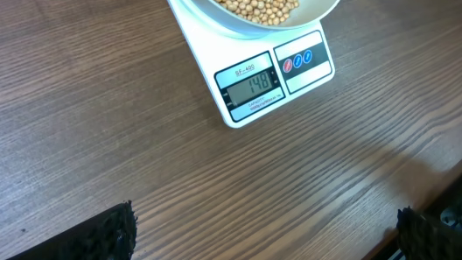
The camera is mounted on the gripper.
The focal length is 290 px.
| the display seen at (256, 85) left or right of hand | left |
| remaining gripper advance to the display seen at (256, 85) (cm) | 21.7 |
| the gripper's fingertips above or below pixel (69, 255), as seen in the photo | above |
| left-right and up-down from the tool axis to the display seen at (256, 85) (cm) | 1.8 left; 2.7 down |
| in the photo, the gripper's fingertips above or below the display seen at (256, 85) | below |
